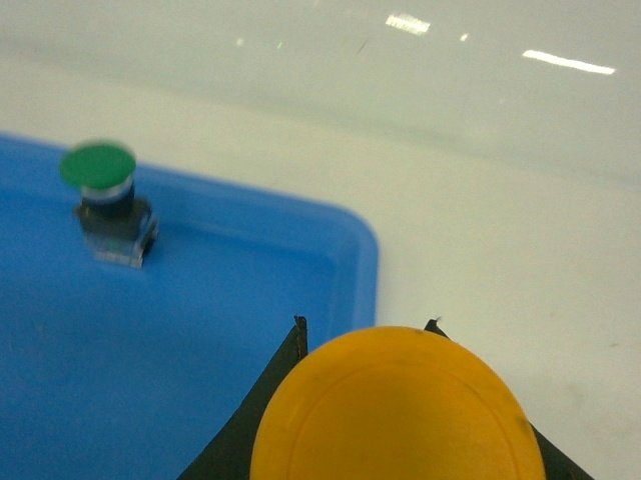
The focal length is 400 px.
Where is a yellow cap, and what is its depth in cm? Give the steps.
Pixel: (391, 402)
Opposite edges: (269, 403), (517, 403)
Size in the image = 517 - 269 = 248 px
Physical size ~ 4.0 cm
Distance = focal length * physical size / size in the image = 400 * 4.0 / 248 = 6.5 cm
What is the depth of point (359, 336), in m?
0.070
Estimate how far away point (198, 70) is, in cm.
41.4
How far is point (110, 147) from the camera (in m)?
0.225
